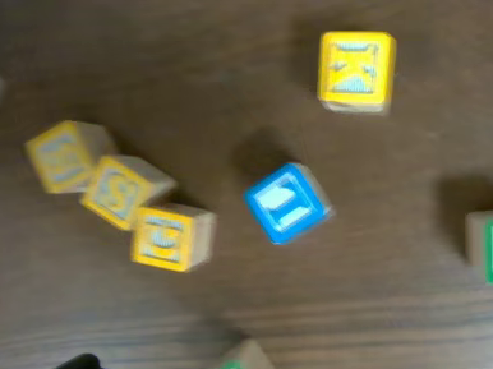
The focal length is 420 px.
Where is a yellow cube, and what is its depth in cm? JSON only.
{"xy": [129, 183], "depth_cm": 21.7}
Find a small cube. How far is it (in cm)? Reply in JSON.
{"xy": [289, 203], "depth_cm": 20.3}
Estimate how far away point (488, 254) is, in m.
0.19
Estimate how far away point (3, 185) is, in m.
0.27
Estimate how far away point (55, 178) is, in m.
0.22
